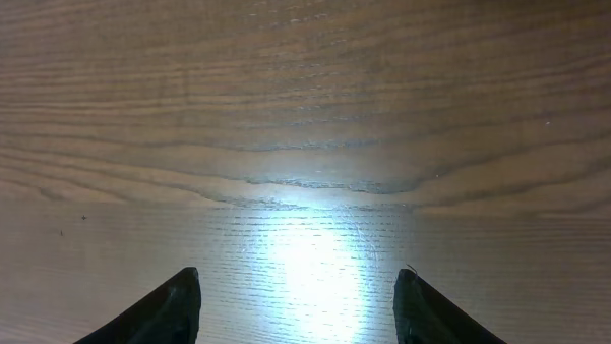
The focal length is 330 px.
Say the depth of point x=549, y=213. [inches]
8.4 inches
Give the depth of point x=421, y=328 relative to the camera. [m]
0.077 metres
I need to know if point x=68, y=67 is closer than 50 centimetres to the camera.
Yes
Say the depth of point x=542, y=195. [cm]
21.3 centimetres
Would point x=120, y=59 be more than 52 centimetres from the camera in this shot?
No
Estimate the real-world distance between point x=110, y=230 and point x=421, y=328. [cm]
31.3 centimetres
